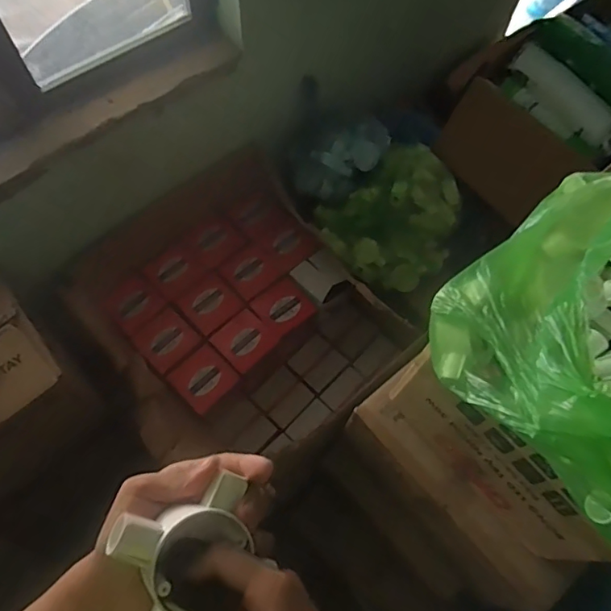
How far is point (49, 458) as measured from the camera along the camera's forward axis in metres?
1.030

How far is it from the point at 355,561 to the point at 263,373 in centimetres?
48.8

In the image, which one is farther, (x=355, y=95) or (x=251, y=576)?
(x=355, y=95)

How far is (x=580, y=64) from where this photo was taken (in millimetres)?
1116

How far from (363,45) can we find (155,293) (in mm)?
709

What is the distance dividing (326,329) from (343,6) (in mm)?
721

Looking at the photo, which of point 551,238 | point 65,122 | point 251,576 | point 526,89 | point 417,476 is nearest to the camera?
point 251,576

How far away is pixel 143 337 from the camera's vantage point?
1.143 m

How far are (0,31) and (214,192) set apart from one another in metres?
0.516

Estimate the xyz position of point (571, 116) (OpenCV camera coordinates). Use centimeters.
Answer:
(57.0, -40.4, 108.9)

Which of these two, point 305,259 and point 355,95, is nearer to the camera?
point 355,95

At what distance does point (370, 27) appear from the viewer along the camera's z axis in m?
1.027

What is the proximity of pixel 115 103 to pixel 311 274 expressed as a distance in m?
0.561

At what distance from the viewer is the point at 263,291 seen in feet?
3.987

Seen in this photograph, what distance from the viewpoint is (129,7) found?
1.227 metres

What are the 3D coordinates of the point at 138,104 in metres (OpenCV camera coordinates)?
(-0.308, -0.370, 0.937)

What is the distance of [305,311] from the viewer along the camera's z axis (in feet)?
3.953

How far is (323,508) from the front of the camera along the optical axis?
3.846 ft

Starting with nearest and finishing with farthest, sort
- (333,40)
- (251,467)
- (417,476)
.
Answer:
(251,467), (417,476), (333,40)

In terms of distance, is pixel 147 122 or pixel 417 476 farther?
pixel 147 122

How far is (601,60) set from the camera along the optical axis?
109.9cm

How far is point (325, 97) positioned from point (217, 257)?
0.444 meters

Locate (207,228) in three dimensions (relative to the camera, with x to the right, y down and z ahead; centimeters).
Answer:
(-23.8, -18.7, 123.9)
